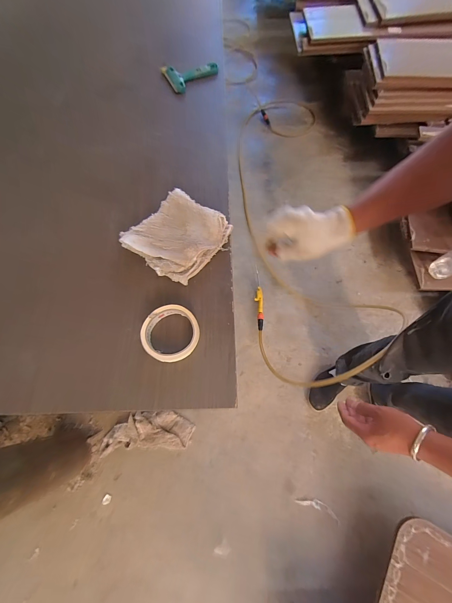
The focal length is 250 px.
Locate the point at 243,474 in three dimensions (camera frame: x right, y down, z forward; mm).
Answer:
(62, 621, 896)

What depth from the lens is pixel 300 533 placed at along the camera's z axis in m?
0.84

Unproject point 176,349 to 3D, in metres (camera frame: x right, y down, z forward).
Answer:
(-0.082, 0.079, 0.414)

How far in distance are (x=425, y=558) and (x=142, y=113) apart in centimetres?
136.9

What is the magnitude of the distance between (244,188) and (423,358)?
3.569ft

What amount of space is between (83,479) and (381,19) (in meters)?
2.40

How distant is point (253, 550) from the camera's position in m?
0.83

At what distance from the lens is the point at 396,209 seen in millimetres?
384

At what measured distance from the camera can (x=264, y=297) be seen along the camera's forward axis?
1.14m

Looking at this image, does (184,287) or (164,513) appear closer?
(184,287)

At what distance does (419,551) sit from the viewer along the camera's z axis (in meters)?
0.70

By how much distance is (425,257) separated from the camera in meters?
1.00

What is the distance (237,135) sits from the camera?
1.42m

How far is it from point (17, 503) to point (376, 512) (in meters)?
1.08

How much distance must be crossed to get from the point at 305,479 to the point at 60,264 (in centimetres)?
102.0

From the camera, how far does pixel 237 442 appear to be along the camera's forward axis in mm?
955

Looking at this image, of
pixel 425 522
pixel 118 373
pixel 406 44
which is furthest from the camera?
pixel 406 44

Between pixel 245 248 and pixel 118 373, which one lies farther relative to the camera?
pixel 245 248

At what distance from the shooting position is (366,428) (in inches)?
17.08

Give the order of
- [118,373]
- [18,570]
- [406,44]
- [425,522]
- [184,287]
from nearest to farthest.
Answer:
[118,373] < [184,287] < [425,522] < [18,570] < [406,44]

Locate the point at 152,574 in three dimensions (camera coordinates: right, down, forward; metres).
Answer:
(-0.231, 0.862, 0.790)

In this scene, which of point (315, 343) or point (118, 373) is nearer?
point (118, 373)

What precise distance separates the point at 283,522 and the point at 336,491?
21.1 cm
